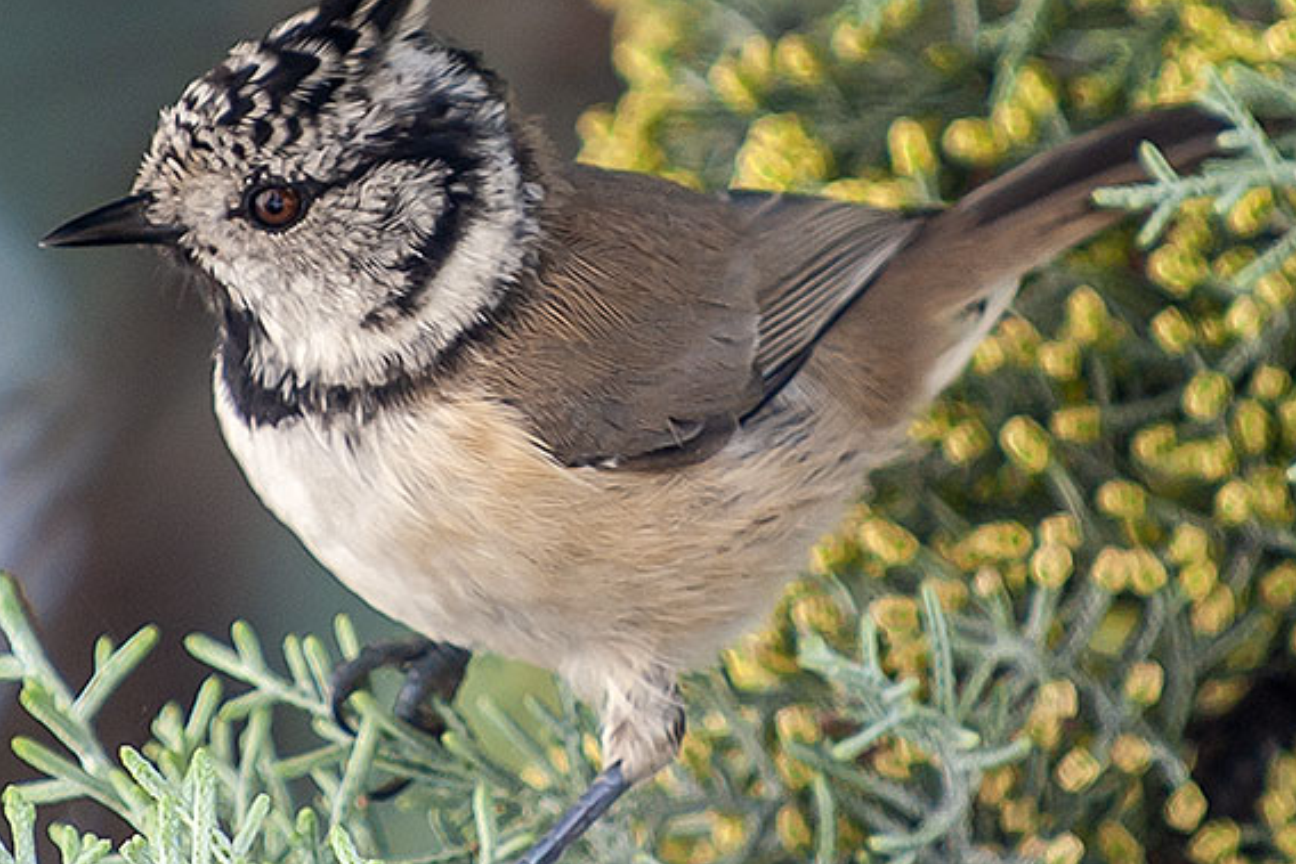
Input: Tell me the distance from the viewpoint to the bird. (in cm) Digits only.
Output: 24.5
